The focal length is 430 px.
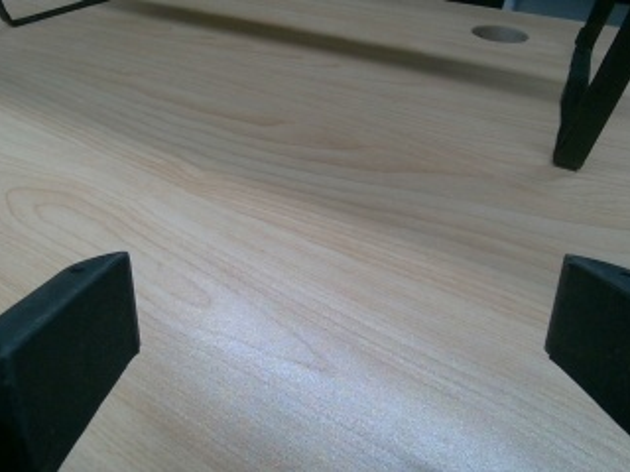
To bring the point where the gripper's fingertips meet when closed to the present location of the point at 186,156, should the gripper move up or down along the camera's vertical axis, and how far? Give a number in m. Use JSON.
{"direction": "up", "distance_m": 0.065}

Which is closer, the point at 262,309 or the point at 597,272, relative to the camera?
the point at 597,272

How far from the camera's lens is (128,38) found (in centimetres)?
50.4

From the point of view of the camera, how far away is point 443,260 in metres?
0.24

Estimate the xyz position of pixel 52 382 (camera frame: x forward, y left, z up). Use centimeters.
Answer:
(6.5, 4.1, -2.3)

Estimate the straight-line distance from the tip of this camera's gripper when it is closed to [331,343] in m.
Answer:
0.09

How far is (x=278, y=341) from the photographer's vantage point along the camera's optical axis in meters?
0.20

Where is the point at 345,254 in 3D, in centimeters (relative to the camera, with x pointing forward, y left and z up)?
(24.2, -1.7, -1.0)

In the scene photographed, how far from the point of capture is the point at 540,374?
191 millimetres

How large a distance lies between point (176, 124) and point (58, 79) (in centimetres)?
15.8

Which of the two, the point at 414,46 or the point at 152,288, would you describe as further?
the point at 414,46

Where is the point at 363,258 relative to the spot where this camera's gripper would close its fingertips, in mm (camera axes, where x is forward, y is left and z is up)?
(127, -21, -6)

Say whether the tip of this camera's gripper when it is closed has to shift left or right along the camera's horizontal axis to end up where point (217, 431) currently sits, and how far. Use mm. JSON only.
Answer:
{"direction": "left", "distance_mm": 43}

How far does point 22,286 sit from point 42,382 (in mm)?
182

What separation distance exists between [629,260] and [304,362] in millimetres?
201

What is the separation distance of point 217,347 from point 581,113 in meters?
0.29

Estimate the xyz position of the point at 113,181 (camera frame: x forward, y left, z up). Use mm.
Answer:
(282, 135, 36)

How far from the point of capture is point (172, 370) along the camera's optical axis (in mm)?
181

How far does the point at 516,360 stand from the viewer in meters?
0.20

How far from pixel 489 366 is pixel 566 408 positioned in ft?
0.11

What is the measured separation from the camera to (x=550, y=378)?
19.0cm

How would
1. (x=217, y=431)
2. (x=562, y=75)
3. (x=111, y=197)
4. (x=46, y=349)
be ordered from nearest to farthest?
(x=46, y=349)
(x=217, y=431)
(x=111, y=197)
(x=562, y=75)

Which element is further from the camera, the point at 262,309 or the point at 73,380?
the point at 262,309

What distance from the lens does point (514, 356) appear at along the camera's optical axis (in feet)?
0.65

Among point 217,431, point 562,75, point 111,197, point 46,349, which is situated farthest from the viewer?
point 562,75

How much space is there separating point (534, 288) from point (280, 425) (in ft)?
0.50

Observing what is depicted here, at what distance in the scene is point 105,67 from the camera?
43.0cm
